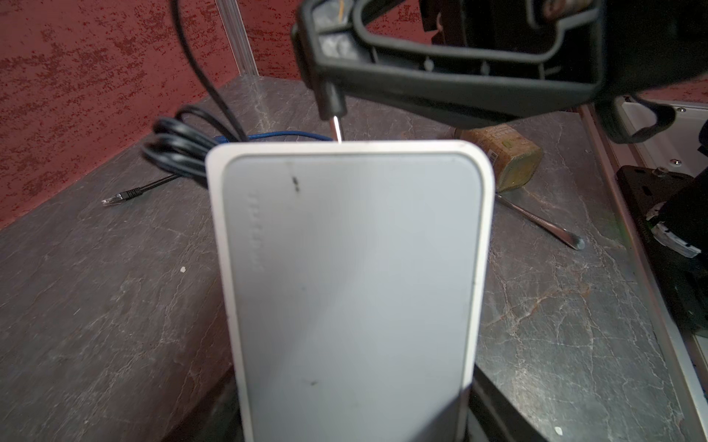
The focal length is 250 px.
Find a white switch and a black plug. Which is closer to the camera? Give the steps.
White switch: at (352, 275), depth ≈ 6.5 cm
Black plug: at (131, 194), depth ≈ 34.0 cm
Compare the depths: 6.5 < 34.0
Closer to the camera: white switch
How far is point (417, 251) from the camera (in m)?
0.06
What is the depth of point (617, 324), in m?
0.21
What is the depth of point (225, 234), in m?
0.06
